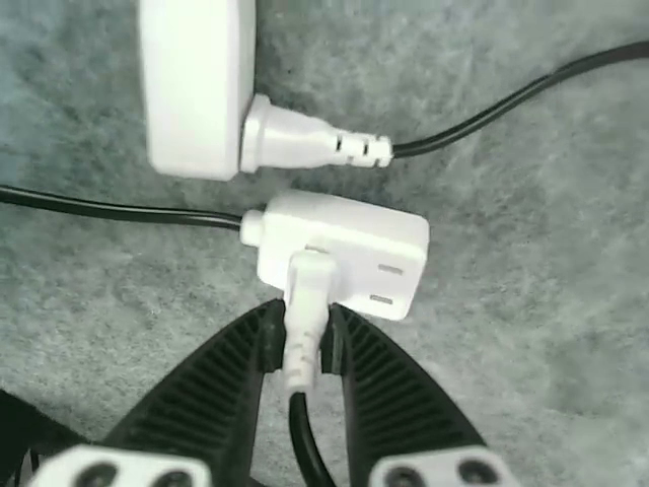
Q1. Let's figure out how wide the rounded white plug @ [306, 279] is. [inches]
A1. It's about 0.4 in across.

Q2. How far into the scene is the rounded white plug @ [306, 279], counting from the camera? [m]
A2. It's 0.128 m away.

